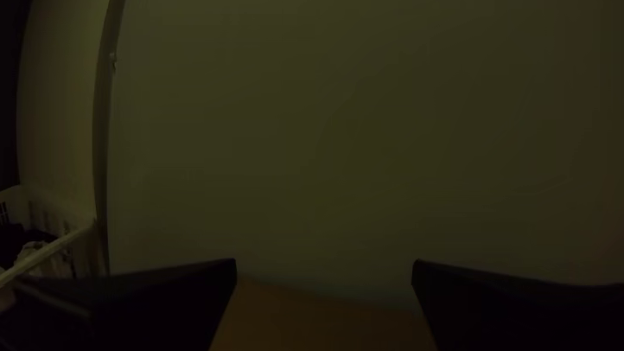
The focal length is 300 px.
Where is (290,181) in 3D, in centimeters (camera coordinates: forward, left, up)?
(54.2, 3.8, -1.0)

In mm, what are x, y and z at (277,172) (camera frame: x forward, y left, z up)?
(543, 62, 6)

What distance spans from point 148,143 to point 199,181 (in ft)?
0.499

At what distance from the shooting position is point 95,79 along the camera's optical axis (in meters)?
0.562

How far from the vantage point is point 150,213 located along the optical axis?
0.607 meters

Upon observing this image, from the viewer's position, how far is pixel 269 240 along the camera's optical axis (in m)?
0.573

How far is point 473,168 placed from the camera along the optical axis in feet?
1.597

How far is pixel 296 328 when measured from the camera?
44.7 centimetres

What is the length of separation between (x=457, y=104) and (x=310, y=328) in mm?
460

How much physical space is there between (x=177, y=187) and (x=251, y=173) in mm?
172

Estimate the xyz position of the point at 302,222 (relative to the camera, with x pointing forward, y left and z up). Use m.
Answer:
(0.555, 0.017, -0.088)

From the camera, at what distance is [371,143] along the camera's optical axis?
507mm

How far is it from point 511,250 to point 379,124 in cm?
37.8

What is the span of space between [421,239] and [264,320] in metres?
0.320

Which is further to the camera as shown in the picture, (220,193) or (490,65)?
(220,193)

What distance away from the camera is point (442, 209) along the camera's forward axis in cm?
51.1

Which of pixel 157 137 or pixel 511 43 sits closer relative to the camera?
pixel 511 43

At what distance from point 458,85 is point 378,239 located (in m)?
0.318

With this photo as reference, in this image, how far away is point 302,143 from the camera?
52.5 cm

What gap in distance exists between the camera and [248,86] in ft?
1.703
